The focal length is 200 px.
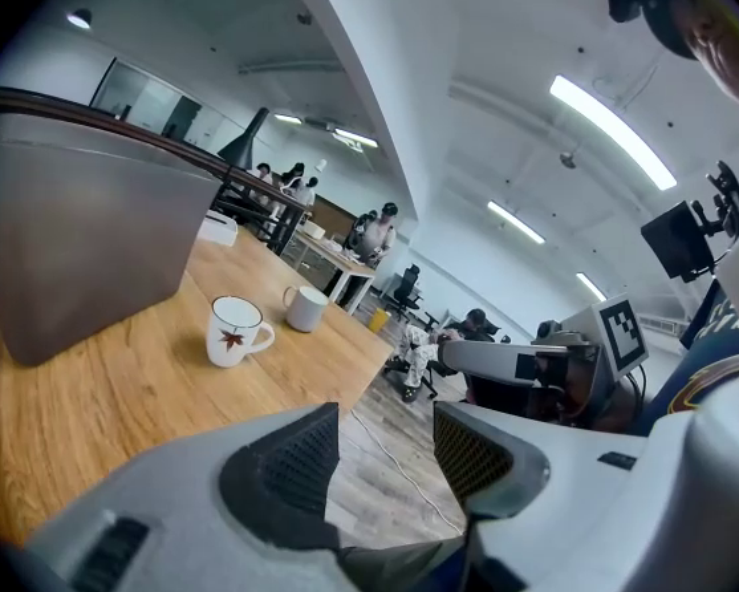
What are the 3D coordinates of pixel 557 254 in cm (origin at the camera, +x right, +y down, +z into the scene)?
(431.0, -103.3, 347.8)

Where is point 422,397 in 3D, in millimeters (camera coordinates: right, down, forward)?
(570, 1108, 1973)

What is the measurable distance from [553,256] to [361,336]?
5458 mm

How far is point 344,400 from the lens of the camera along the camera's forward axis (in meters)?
0.368

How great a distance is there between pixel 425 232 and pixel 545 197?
9.107 ft

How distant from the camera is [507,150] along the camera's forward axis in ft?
7.604

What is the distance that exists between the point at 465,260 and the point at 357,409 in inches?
170.86

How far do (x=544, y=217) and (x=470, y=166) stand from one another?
1755 millimetres

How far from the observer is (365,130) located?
13.338 ft

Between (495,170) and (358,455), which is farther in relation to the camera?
(495,170)

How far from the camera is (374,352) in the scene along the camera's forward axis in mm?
623

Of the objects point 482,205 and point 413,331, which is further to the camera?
point 482,205

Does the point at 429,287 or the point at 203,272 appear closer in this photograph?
the point at 203,272

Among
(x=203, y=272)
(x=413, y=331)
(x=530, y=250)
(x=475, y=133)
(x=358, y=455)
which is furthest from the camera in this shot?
(x=530, y=250)

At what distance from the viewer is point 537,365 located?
11.8 cm

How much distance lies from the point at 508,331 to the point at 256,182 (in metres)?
5.453

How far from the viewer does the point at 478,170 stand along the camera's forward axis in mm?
3240

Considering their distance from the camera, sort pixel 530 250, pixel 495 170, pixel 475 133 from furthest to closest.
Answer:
pixel 530 250
pixel 495 170
pixel 475 133

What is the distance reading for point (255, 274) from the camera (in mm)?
615

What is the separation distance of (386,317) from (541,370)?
2.790m

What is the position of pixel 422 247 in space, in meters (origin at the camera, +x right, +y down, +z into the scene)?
(1.313, -1.223, 4.826)

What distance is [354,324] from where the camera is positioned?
72.4 cm

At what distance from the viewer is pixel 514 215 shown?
2893 millimetres
